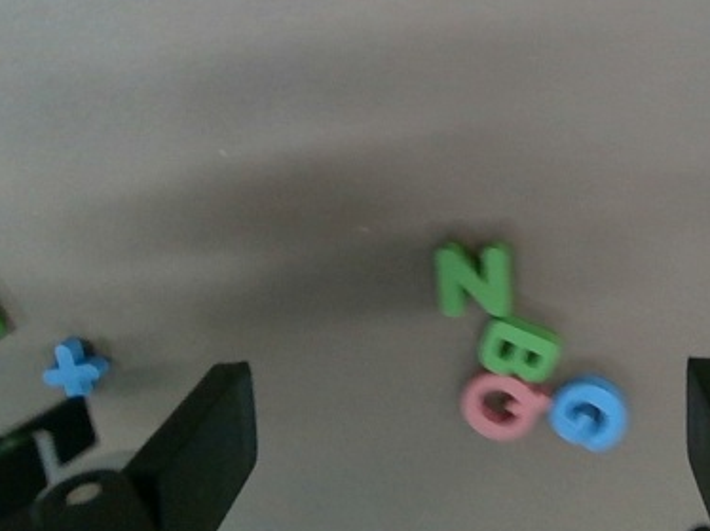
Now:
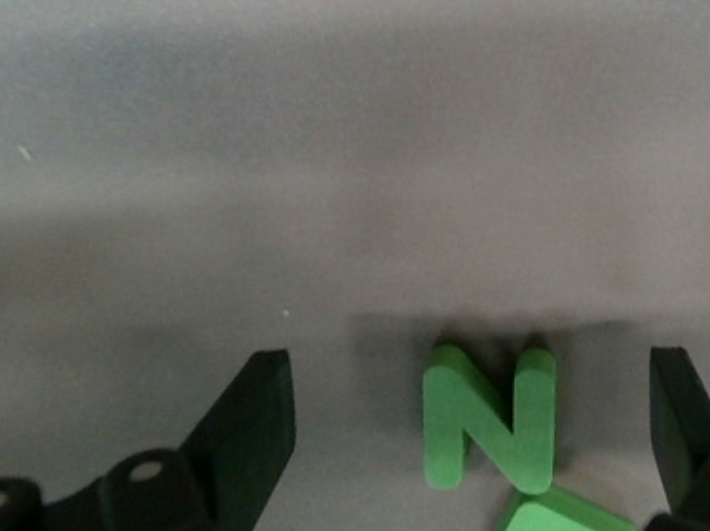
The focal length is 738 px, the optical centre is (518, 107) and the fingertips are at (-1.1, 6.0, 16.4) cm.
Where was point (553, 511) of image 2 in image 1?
[512, 326]
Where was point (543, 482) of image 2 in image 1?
[507, 310]
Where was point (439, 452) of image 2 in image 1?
[448, 297]
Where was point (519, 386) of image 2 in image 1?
[487, 257]
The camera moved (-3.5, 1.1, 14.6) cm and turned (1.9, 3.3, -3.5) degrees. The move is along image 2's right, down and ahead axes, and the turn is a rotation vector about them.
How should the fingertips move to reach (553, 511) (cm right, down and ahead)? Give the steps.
Match in image 1: (512, 326)
Lens distortion: small
Without the rotation = (512, 326) rotated by (-1.9, -3.3, 3.5) degrees = (455, 351)
Shift in y = 351 - 511 = -160 px
Pixels from centre = 351 - 107 = 244 px
Depth = (focal length * move down - pixels from centre * move ahead) / shift = (738 * 1.1 - 244 * 14.6) / (-160) = (811.8 - 3562.4) / (-160) = -2750.6 / (-160) = 17.2 cm
Right of the camera = (x - centre x) * depth / focal length = (553 - 518) * 17.2 / 738 = 0.8 cm
Down from the camera = (y - centre y) * depth / focal length = (511 - 107) * 17.2 / 738 = 9.4 cm
From the fingertips = (right, down, depth) - fingertips = (0.8, 9.4, 17.2) - (-1.1, 6.0, 16.4) = (1.9, 3.4, 0.8) cm
Would the fingertips close on that exact spot? no
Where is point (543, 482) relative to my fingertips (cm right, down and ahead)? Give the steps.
Match in image 1: (507, 310)
Lens distortion: small
Without the rotation = (507, 310) rotated by (-1.9, -3.3, 3.5) degrees = (451, 335)
Shift in y = 335 - 482 = -147 px
Pixels from centre = 335 - 107 = 228 px
Depth = (focal length * move down - pixels from centre * move ahead) / shift = (738 * 1.1 - 228 * 14.6) / (-147) = (811.8 - 3328.8) / (-147) = -2517 / (-147) = 17.1 cm
Right of the camera = (x - centre x) * depth / focal length = (543 - 518) * 17.1 / 738 = 0.6 cm
Down from the camera = (y - centre y) * depth / focal length = (482 - 107) * 17.1 / 738 = 8.7 cm
From the fingertips = (right, down, depth) - fingertips = (0.6, 8.7, 17.1) - (-1.1, 6.0, 16.4) = (1.7, 2.7, 0.7) cm
Would the fingertips close on that exact spot? no
